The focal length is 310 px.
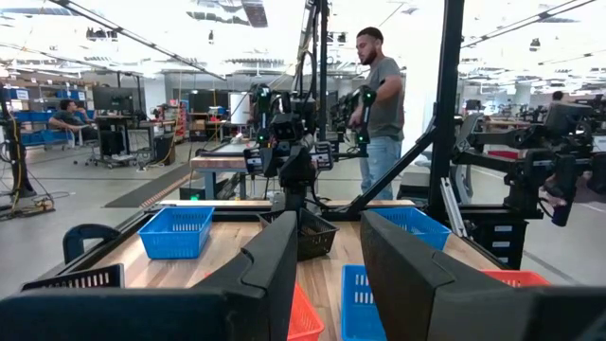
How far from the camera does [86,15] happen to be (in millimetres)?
3887

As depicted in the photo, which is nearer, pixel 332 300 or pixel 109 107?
pixel 332 300

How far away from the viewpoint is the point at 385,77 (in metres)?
1.859

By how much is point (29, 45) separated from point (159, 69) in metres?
1.782

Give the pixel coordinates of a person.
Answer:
(380, 104)

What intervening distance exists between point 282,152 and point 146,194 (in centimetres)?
355.1

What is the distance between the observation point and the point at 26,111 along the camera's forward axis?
4309mm

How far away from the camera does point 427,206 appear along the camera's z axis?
768 millimetres

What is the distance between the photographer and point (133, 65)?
4631mm

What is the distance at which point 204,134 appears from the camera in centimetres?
479.5

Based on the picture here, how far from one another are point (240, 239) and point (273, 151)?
0.196 m

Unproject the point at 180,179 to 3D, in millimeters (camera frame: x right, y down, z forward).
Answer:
(-1744, 85, 4274)

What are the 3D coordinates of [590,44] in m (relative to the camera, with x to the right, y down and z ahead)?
(3.757, -1.705, 4.011)

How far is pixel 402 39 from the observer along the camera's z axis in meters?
4.145

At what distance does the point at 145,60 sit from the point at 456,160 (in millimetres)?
5017

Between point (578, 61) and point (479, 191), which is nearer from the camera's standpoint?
point (479, 191)

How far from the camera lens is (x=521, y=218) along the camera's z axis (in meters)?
0.771

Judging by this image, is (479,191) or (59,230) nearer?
(59,230)
